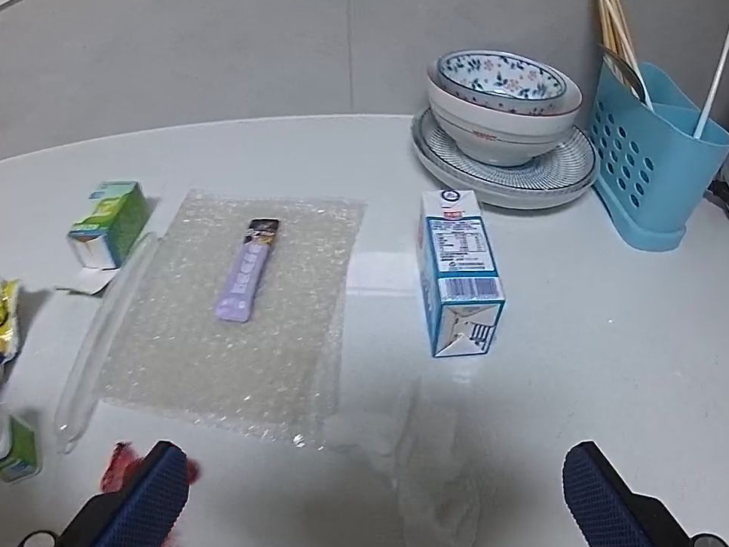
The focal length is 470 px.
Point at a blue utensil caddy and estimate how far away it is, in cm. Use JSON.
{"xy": [652, 153], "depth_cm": 33.3}
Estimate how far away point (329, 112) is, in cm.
50.8
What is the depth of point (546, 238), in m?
0.40
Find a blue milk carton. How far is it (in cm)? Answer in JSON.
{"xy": [460, 274], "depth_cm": 28.8}
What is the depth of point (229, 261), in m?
0.37
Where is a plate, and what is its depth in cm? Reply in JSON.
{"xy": [564, 167], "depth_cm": 43.3}
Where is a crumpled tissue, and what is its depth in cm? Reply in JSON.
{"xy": [433, 500], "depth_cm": 26.7}
